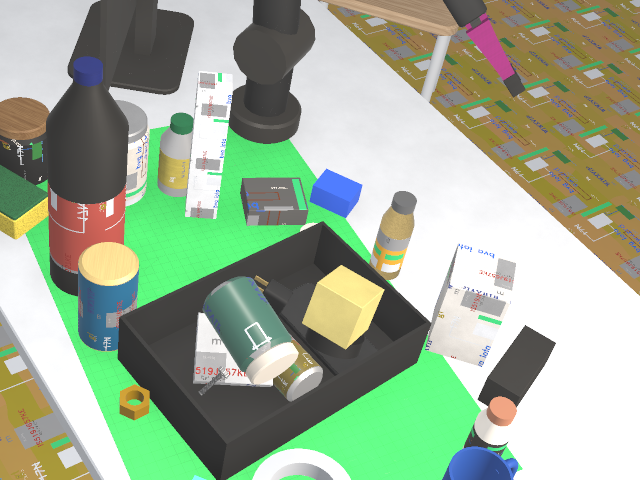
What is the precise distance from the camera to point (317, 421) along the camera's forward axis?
3.788 feet

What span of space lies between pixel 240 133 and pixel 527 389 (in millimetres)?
563

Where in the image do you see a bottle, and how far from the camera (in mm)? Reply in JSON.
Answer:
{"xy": [493, 426], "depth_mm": 1096}

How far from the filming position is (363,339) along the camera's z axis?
47.46 inches

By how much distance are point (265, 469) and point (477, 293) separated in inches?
12.51

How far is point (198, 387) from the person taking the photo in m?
1.164

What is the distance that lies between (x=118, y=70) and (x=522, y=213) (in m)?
0.644

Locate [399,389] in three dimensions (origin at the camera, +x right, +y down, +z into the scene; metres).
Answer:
(0.095, 0.178, 1.214)

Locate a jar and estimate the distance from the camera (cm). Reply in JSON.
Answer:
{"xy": [250, 329], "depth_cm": 108.8}

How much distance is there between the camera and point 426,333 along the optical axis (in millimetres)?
1206

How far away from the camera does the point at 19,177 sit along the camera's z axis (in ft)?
4.279

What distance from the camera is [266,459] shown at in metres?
1.086

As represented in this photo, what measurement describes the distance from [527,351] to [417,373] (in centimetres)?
13.5

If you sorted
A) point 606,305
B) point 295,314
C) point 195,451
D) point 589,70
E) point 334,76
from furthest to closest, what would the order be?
1. point 589,70
2. point 334,76
3. point 606,305
4. point 295,314
5. point 195,451

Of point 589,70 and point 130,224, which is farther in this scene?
point 589,70

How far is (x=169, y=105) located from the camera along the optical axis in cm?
152.5

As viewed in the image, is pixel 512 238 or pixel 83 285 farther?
pixel 512 238

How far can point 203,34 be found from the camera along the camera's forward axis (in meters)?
1.672

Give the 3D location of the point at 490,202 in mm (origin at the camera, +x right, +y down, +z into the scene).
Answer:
(250, -55, 1489)
